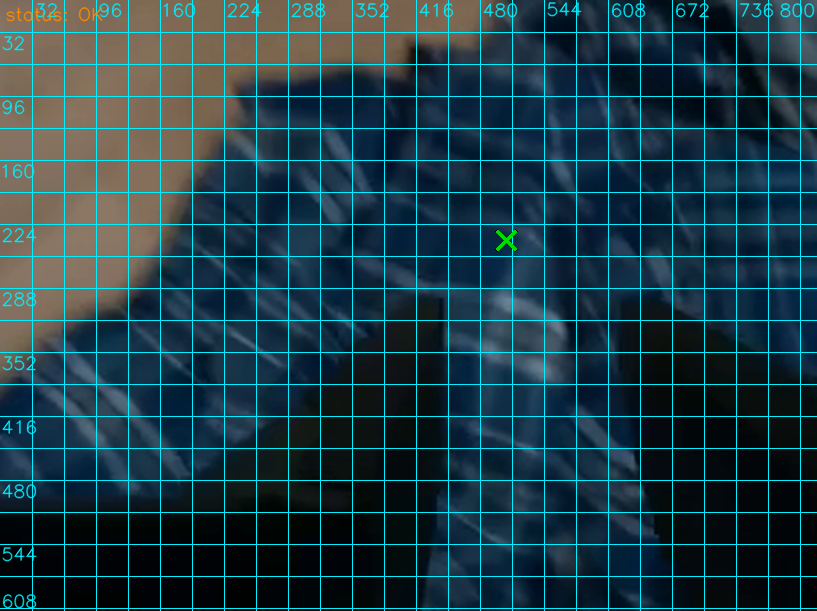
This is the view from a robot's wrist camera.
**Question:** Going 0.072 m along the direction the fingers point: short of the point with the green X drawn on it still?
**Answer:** Yep.

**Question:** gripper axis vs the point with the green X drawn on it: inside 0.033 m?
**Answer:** Nope.

